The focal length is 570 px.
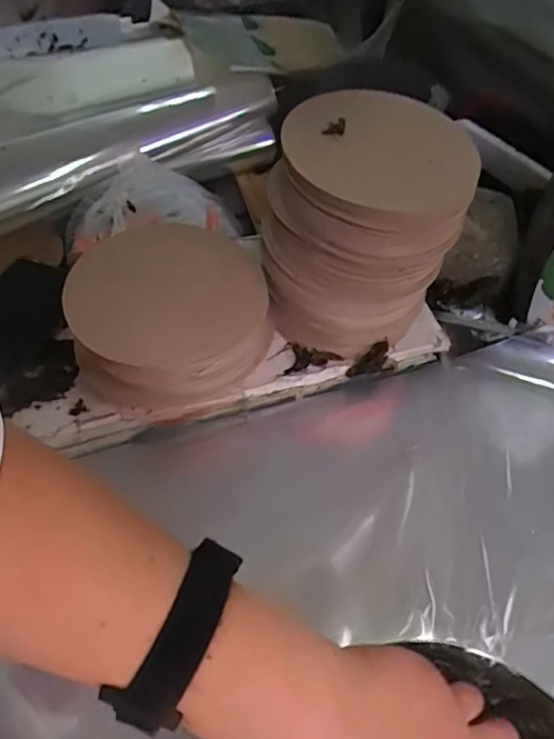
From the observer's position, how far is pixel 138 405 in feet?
1.424

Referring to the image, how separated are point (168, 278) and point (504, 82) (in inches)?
18.35

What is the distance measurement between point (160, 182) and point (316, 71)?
0.297 meters

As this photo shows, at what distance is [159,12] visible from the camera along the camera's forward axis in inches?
40.33

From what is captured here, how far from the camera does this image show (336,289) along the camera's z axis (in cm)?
42.9

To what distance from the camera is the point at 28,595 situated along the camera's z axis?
20.1cm

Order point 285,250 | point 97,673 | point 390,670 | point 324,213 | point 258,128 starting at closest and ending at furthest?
1. point 97,673
2. point 390,670
3. point 324,213
4. point 285,250
5. point 258,128

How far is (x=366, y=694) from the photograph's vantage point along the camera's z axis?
256 millimetres

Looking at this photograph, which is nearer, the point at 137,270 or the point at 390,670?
the point at 390,670

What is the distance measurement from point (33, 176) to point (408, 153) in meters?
0.431

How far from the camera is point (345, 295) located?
43.2 cm

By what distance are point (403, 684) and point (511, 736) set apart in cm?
8.2

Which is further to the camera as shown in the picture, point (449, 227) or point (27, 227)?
point (27, 227)

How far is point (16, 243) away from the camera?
0.655 meters

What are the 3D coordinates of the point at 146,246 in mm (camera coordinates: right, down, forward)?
(-99, -93, 434)

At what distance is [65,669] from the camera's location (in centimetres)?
21.5

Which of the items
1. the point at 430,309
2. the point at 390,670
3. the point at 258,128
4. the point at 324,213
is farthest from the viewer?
the point at 258,128

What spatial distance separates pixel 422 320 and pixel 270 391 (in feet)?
0.510

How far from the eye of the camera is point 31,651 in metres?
0.209

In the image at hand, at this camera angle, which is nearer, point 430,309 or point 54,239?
point 430,309

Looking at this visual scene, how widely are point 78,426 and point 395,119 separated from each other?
32.5cm

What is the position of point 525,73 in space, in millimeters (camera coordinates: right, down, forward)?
(267, -317, 616)

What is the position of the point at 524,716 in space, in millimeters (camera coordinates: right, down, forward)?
(135, 188, 312)
